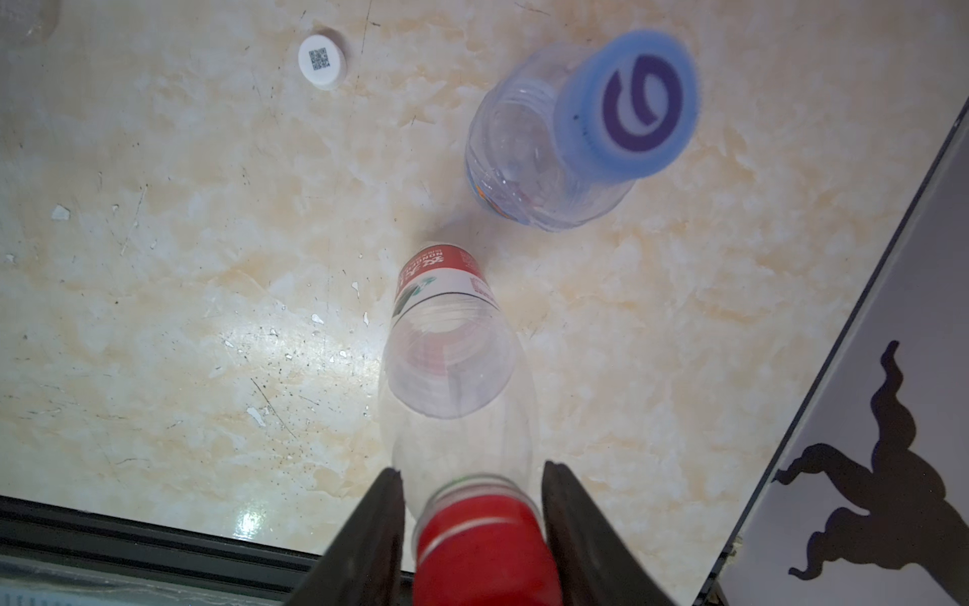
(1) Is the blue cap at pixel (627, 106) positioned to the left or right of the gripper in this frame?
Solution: Right
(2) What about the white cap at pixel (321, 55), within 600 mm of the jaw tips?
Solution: Yes
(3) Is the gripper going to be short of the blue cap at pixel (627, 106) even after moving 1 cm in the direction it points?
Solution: Yes
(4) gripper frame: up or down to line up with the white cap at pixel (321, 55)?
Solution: Up
